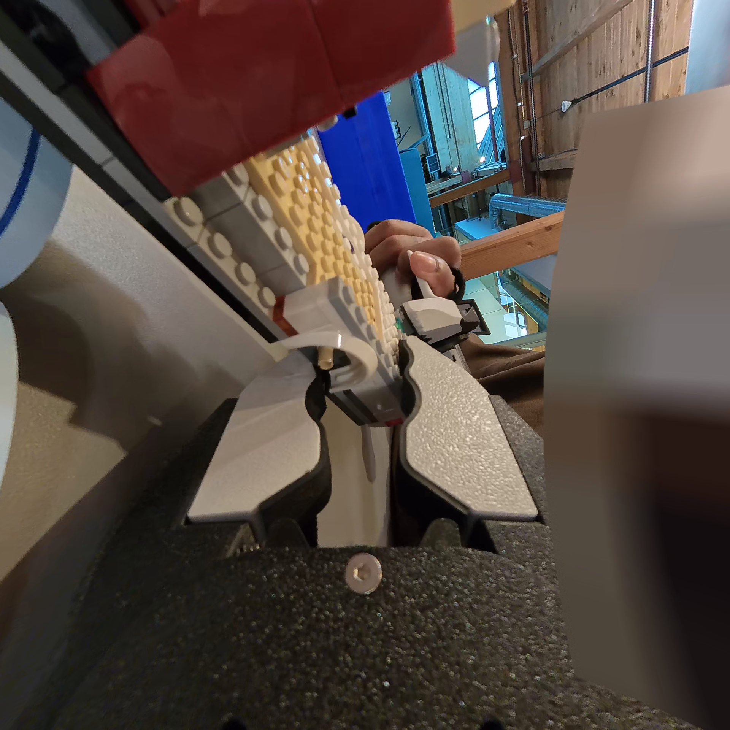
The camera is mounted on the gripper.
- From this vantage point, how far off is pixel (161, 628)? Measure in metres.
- around 0.044 m
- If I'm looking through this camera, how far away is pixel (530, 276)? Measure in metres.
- around 4.443 m
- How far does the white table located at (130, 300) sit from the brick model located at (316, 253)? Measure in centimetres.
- around 6.7 cm
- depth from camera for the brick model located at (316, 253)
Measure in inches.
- around 3.3 in
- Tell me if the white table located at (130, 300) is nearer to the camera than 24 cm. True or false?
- true
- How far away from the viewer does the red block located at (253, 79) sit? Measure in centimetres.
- around 4.2 cm
